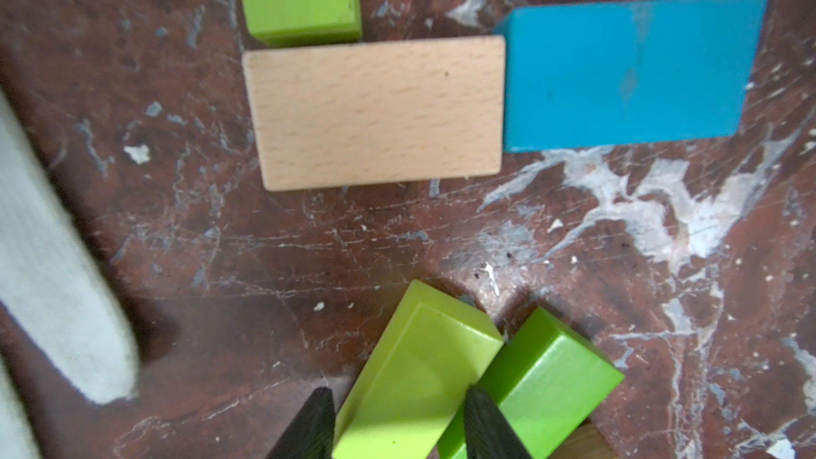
The approach-axis offset between the TCP and the blue block at (619, 72) is 1.8 centimeters.
Lining my fingers up with the pale wood block at (390, 111) takes a sideways move of 0.2 centimeters to the left.
In this image, the blue block at (619, 72) sits on the gripper's right.
The side offset from the fingertips to the green block at (441, 340) works out to 1.2 centimeters to the right.
The TCP, moving up or down in the tool frame to center on the pale wood block at (390, 111), needs to go 8.0 centimeters up.
The depth of the green block at (441, 340) is 8.8 centimeters.
Counting only the direction the gripper points, the pale wood block at (390, 111) is ahead of the jaw tips by 1.3 centimeters.
